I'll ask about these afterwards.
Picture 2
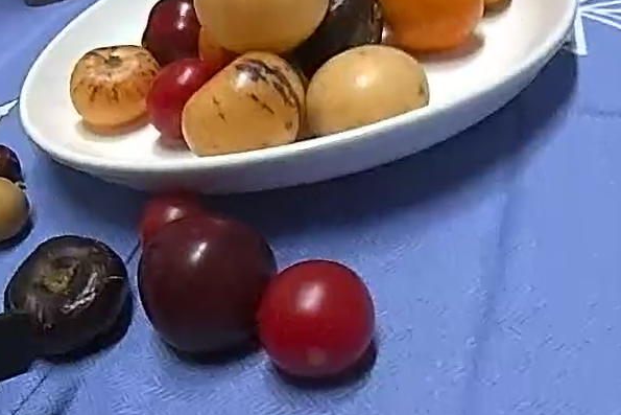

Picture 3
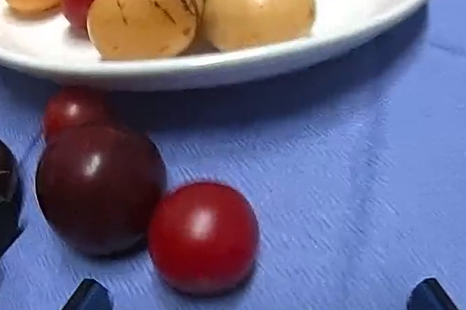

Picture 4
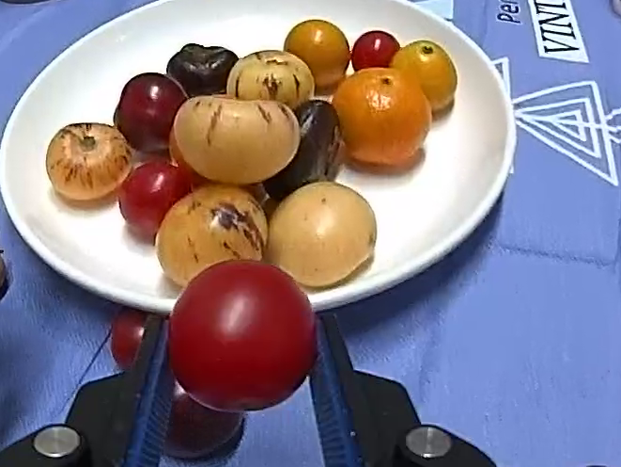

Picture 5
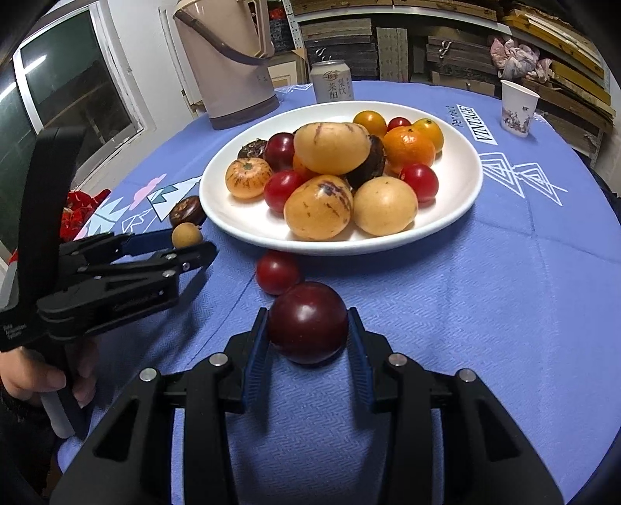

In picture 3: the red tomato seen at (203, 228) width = 3.0 centimetres
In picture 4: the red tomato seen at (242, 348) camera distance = 10.2 centimetres
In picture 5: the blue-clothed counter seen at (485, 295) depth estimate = 11.7 centimetres
